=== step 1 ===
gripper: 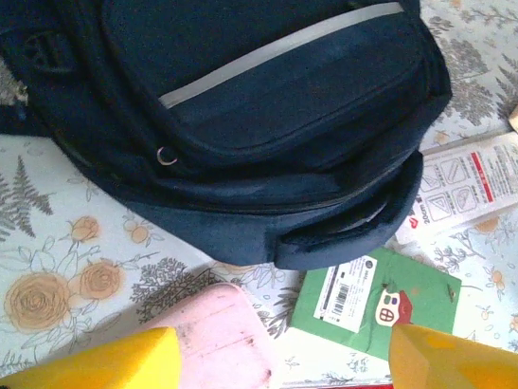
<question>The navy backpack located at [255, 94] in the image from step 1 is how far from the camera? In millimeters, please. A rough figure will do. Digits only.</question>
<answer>252</answer>
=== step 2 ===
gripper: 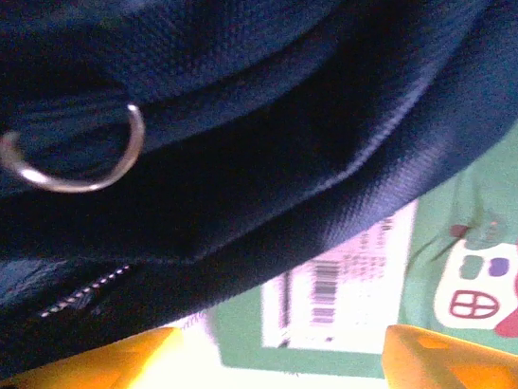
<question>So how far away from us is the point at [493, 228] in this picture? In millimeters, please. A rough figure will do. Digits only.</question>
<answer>97</answer>
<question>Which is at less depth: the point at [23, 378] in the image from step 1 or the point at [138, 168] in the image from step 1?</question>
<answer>point at [23, 378] in the image from step 1</answer>
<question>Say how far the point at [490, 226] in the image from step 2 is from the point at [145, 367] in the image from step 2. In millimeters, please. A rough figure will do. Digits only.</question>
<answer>93</answer>
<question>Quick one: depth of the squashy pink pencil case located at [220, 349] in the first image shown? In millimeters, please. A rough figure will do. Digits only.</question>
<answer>252</answer>
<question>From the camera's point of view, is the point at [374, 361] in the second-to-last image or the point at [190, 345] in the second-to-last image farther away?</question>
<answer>point at [374, 361] in the second-to-last image</answer>
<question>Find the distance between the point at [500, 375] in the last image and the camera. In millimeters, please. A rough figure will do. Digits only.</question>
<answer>66</answer>
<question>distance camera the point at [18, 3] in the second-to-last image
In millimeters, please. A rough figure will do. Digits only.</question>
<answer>255</answer>
